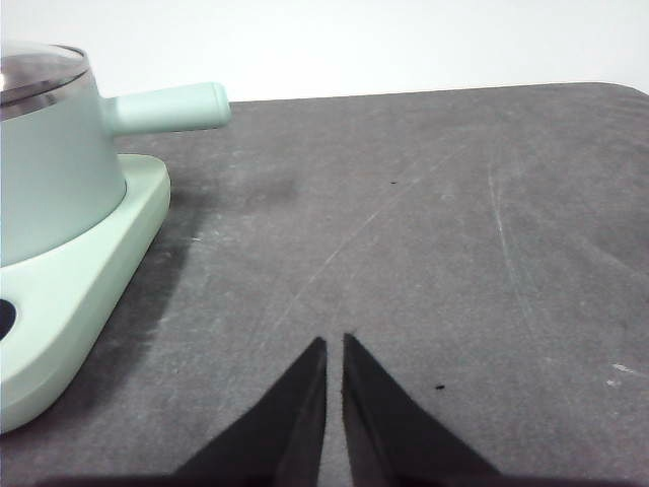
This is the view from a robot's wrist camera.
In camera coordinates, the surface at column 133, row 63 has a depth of 660 millimetres.
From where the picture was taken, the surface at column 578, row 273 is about 324 millimetres away.
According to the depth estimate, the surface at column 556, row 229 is 371 millimetres from the camera.
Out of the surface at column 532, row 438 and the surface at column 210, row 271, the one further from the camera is the surface at column 210, row 271.
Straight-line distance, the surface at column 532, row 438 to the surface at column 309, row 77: 580 millimetres.
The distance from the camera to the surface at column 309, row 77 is 675 millimetres.
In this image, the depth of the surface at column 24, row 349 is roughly 210 millimetres.
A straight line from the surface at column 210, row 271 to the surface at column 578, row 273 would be 266 millimetres long.
